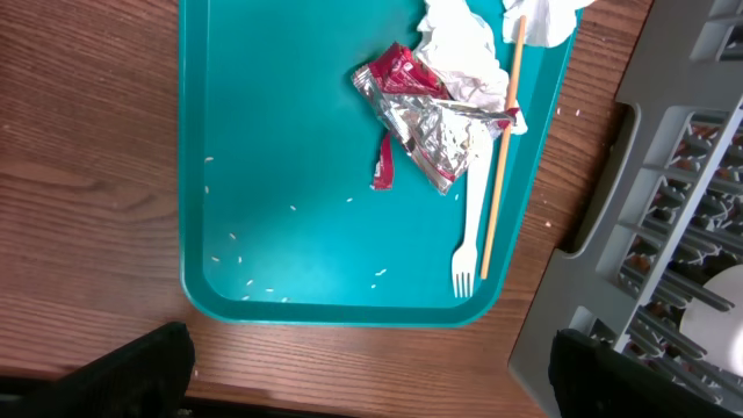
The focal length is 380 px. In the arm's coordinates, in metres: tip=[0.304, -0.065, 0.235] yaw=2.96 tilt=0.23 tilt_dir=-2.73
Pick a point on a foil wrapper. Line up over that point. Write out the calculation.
Foil wrapper: at (442, 128)
Spot straight below the gripper: (317, 160)
Gap right in the image: about 0.094 m
Gap up in the image: about 0.030 m
Image right, in the arm's axes = (cos(yaw), sin(yaw)) = (cos(2.96), sin(2.96)) = (-0.984, 0.181)
Image up, in the arm's axes = (-sin(yaw), cos(yaw)) = (-0.181, -0.984)
Move = gap right * image right + gap up * image up = 0.094 * (-0.984, 0.181) + 0.030 * (-0.181, -0.984) = (-0.098, -0.013) m
New position = tip + move = (0.304, -0.065) + (-0.098, -0.013) = (0.206, -0.078) m
Distance to move = sqrt((-0.098)^2 + (-0.013)^2) = 0.099 m
Already lined up (within 0.02 m)? 0.099 >= 0.02, so no
